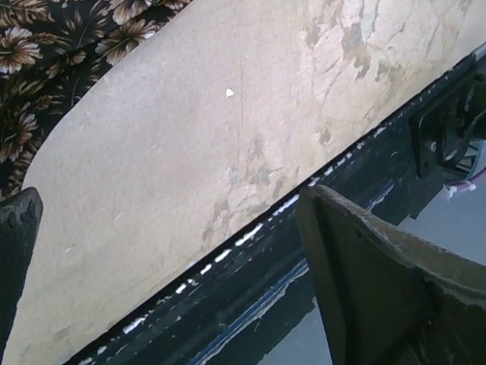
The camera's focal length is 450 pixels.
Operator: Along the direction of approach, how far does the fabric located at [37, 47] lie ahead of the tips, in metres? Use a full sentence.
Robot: Only counting the approach direction, the fabric located at [37, 47] is forward of the fingertip plane by 0.059 m.
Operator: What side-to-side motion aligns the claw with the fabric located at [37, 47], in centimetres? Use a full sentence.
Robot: The off-center distance of the fabric located at [37, 47] from the gripper centerline is 5.7 cm to the left.
